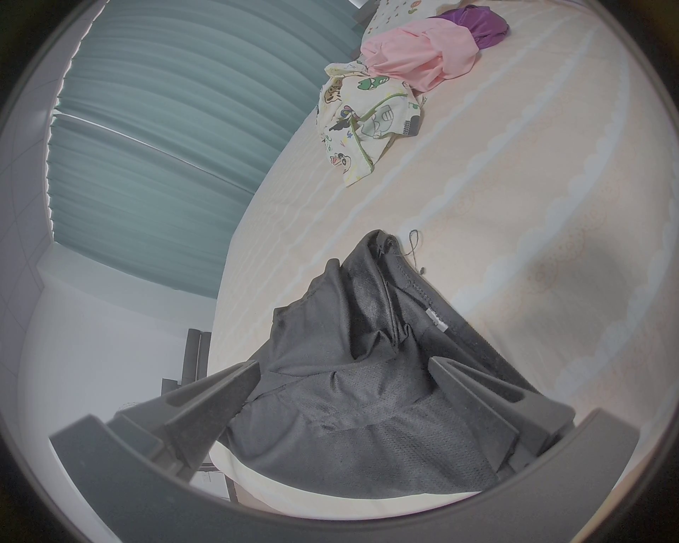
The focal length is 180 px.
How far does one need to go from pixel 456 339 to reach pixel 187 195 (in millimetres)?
1992

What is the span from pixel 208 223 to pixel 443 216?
2.026m

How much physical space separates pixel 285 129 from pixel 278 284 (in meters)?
1.432

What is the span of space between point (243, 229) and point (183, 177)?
97.0 centimetres

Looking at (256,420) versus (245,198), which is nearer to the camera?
(256,420)

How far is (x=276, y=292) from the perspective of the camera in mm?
320

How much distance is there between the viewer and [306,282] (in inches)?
9.87

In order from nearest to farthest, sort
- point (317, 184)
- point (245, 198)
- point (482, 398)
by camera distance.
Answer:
point (482, 398) → point (317, 184) → point (245, 198)

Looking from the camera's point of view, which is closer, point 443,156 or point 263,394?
point 443,156

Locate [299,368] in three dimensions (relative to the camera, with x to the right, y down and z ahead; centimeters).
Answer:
(-4.0, 9.8, 17.0)

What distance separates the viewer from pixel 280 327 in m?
0.223

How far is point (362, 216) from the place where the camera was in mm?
205

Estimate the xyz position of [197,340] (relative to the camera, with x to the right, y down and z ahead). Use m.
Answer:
(-1.651, 0.807, 1.725)

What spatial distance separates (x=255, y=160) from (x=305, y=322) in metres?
1.580

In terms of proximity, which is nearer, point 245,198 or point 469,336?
point 469,336

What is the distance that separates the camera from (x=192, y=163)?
110.6cm

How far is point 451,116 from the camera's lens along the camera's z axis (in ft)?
0.480

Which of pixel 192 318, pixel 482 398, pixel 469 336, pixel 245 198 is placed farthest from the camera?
pixel 192 318

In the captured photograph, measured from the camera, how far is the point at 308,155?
474mm

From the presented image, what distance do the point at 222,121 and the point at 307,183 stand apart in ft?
4.408

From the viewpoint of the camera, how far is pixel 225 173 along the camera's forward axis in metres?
1.273

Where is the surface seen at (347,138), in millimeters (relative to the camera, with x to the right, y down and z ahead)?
(11, -183, 219)

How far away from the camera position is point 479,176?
0.114m
